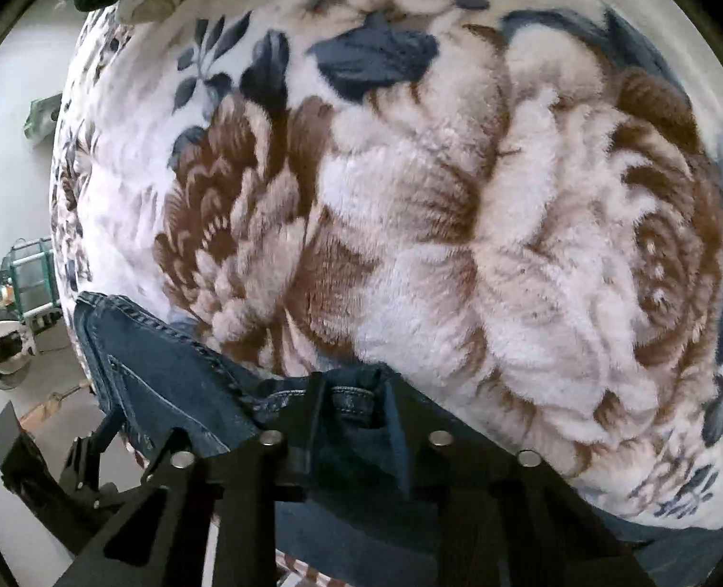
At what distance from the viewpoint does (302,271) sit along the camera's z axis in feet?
0.365

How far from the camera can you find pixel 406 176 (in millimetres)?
87

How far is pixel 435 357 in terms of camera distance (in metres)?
0.097

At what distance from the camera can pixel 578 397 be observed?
0.250 ft

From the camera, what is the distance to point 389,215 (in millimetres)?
92

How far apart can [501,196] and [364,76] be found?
0.062 metres

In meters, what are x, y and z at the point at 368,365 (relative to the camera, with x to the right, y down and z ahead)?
(0.003, 0.027, 0.109)

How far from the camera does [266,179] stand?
0.107m

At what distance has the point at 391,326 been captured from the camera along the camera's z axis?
0.102m

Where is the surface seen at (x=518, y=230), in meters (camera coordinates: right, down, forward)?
(0.047, -0.019, 0.077)

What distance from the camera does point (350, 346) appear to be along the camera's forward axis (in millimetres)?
112

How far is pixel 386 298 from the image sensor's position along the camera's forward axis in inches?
3.96

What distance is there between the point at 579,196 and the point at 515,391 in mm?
67

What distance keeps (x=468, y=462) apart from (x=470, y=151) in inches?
3.46

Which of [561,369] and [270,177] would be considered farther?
[270,177]

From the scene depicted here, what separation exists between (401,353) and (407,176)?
2.38 inches

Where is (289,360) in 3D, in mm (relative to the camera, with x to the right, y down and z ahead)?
(-32, 30, 127)

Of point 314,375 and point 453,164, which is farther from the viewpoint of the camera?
point 314,375

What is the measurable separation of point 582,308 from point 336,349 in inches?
3.58

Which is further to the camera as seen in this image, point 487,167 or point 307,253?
point 307,253

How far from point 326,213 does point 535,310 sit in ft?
0.252
